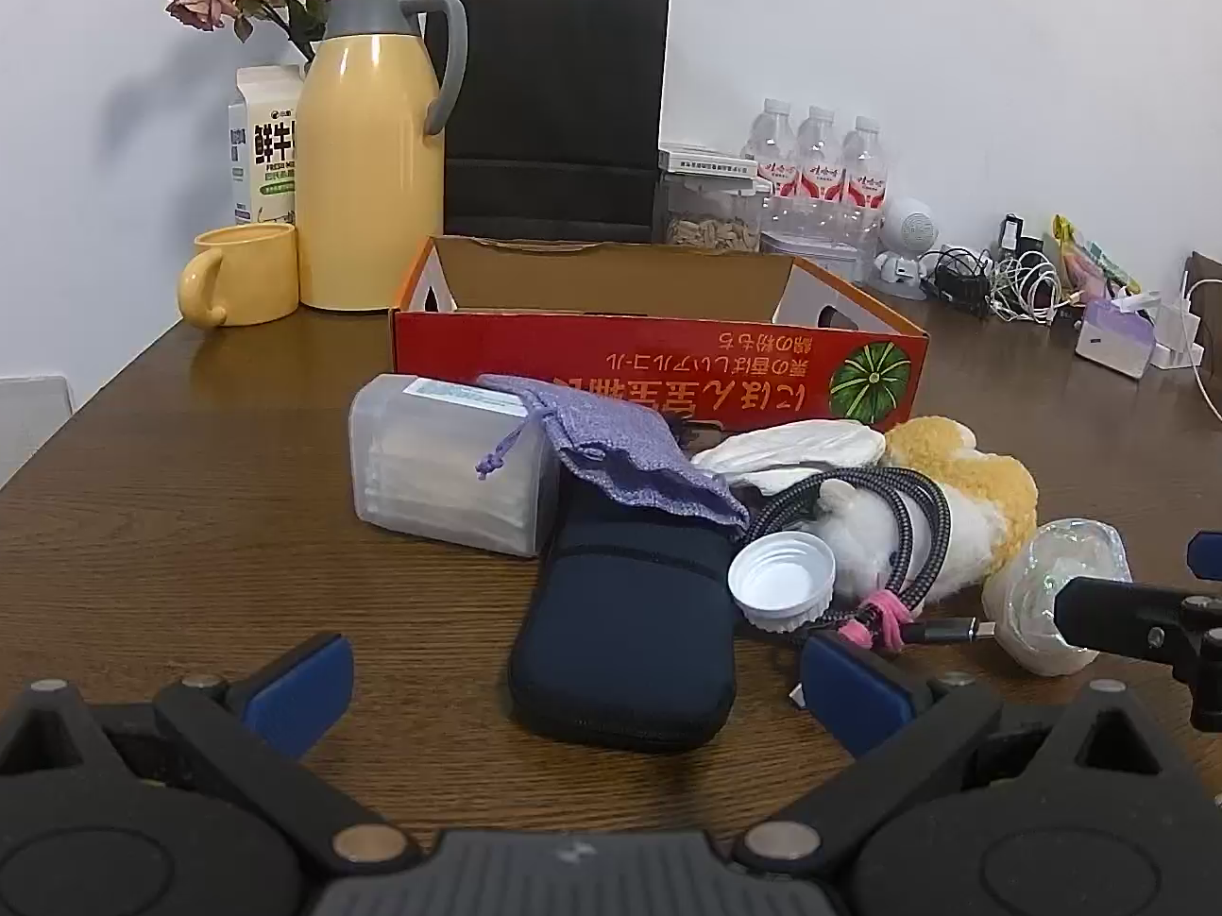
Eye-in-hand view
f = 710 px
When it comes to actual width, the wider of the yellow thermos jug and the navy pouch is the yellow thermos jug.
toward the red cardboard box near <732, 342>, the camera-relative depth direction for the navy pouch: farther
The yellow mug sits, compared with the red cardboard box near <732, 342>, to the left in the photo.
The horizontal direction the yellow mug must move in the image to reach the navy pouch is right.
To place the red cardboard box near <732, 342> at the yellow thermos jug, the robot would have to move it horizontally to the left in the image.
